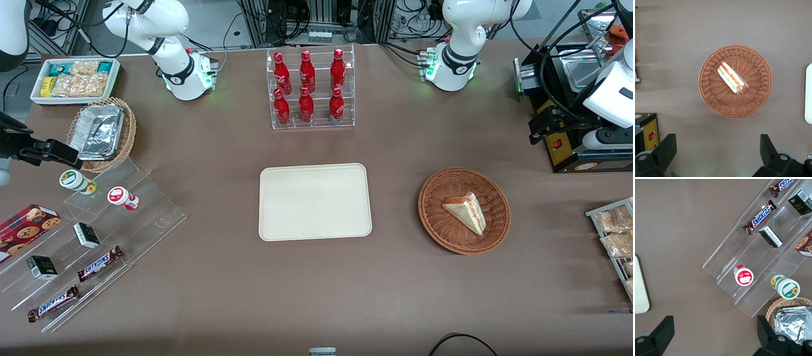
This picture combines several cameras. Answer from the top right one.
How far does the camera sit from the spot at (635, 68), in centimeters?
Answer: Depth: 64.0 cm.
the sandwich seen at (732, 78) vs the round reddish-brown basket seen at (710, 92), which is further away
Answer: Probably the round reddish-brown basket.
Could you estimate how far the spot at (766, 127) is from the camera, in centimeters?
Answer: 63.2 cm or so.
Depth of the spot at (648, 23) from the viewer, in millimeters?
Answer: Approximately 607 mm.
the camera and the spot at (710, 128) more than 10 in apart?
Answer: Yes.
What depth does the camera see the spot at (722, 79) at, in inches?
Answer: Close to 23.5 in.
